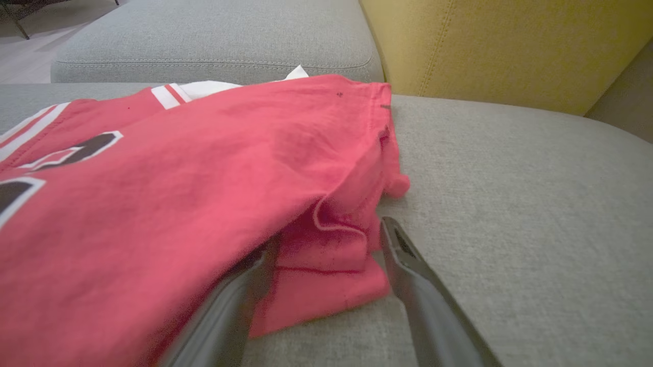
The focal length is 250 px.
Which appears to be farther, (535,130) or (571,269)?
(535,130)

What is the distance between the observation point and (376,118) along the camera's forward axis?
0.565ft

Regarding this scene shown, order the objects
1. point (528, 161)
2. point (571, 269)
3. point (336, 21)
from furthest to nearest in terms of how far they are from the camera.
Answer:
point (336, 21) > point (528, 161) > point (571, 269)

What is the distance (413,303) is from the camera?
0.08 meters

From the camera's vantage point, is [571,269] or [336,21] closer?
[571,269]

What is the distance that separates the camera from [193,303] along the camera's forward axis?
7.6 cm

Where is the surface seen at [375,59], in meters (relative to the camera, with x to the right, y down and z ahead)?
(0.083, -0.251, 0.433)

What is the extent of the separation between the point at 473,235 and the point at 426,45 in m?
0.31

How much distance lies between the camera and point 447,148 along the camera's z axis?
0.19 metres

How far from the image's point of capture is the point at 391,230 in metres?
0.10

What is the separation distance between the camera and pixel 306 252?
103 millimetres

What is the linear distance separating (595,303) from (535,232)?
4.1cm

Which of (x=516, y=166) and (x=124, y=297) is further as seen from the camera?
(x=516, y=166)

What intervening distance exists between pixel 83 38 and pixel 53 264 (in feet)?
1.69

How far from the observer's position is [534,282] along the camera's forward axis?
11.6 centimetres

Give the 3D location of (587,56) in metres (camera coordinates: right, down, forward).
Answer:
(0.331, -0.189, 0.301)

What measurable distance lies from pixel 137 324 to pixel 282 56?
39.9cm

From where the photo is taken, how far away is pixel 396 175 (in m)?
0.14

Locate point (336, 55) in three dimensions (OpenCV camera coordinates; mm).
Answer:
(14, -235, 395)

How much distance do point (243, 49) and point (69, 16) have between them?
2.16 metres

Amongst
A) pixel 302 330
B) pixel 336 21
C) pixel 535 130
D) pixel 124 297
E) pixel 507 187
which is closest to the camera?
pixel 124 297

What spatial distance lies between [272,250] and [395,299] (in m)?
0.06

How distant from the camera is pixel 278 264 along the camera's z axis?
101 millimetres
